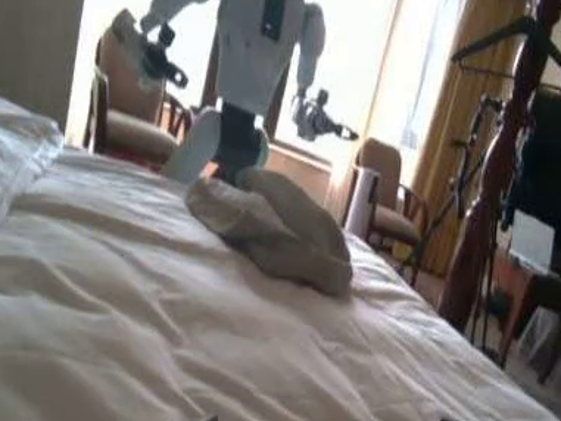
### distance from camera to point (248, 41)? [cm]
166.8 cm

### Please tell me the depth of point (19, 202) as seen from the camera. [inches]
34.5 in

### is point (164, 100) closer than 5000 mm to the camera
yes

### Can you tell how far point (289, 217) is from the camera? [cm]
126.4 cm

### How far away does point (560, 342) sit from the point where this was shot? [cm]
351.6 cm

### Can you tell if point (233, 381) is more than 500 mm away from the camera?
yes

